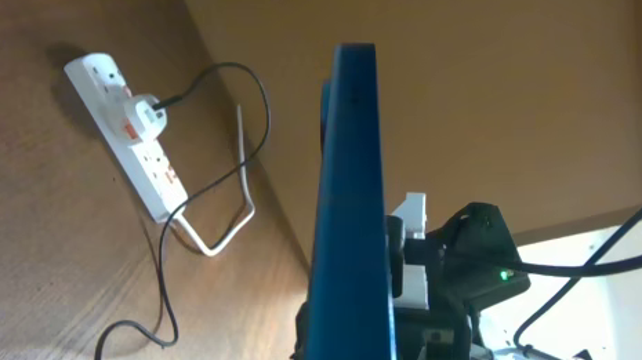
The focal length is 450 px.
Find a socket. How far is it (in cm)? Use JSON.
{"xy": [115, 108], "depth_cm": 49.2}
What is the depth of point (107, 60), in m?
0.512
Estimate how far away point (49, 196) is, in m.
0.411
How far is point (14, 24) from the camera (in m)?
0.430
